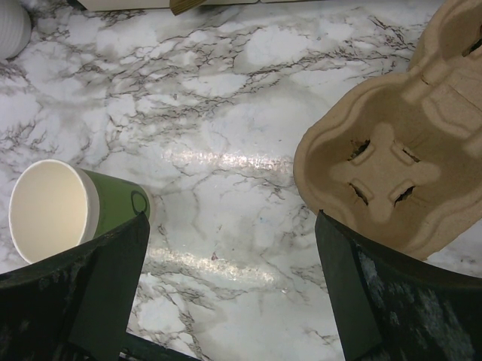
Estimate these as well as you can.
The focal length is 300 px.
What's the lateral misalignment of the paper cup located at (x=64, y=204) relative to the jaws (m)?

Left 0.161 meters

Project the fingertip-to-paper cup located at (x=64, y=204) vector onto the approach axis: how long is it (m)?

0.081 meters

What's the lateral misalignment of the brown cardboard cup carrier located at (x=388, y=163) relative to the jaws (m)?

Right 0.114 meters

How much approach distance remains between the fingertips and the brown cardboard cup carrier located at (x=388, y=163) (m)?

0.068 meters

